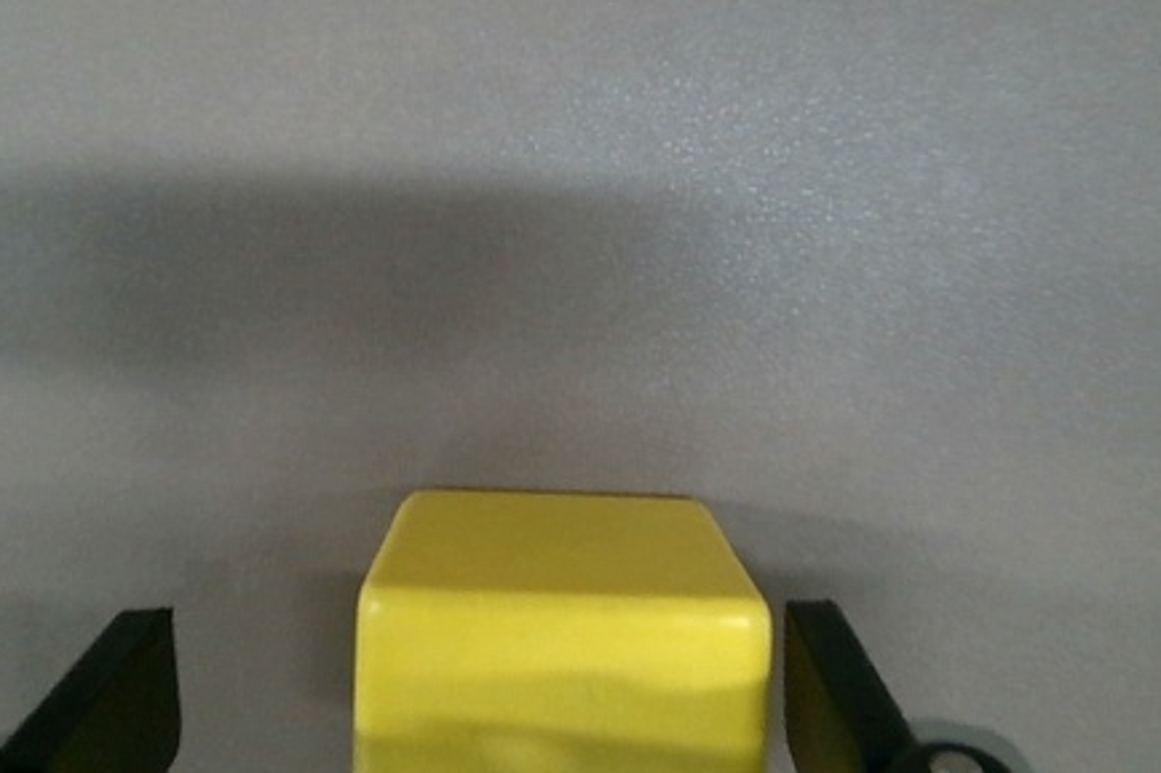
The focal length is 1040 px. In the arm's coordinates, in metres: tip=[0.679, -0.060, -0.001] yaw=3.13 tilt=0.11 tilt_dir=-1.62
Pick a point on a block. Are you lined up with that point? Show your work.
Block: pixel (563, 672)
Where the gripper would land: (481, 624)
Offset right in the picture ~ 0.012 m
Offset up in the picture ~ 0.010 m (measured parallel to the ground, though from here the point appears below the landing spot)
Picture right, in the arm's axes = (cos(yaw), sin(yaw)) = (cos(3.13), sin(3.13)) = (-1.000, 0.012)
Picture up, in the arm's axes = (-sin(yaw), cos(yaw)) = (-0.012, -1.000)
Move = offset right * picture right + offset up * picture up = 0.012 * (-1.000, 0.012) + 0.010 * (-0.012, -1.000) = (-0.012, -0.010) m
Target = tip + move = (0.679, -0.060) + (-0.012, -0.010) = (0.667, -0.070) m
Distance to move = sqrt((-0.012)**2 + (-0.010)**2) = 0.016 m
Lined up (within 0.02 m)? 0.016 < 0.02, so yes
